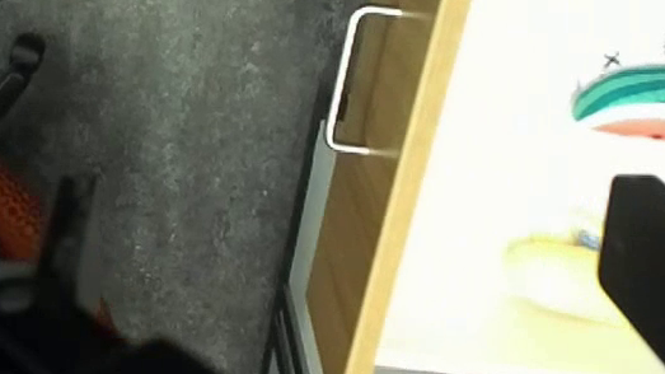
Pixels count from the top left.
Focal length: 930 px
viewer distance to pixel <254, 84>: 1.500 m
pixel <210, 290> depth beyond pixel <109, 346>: 1.591 m
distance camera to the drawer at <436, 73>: 0.566 m
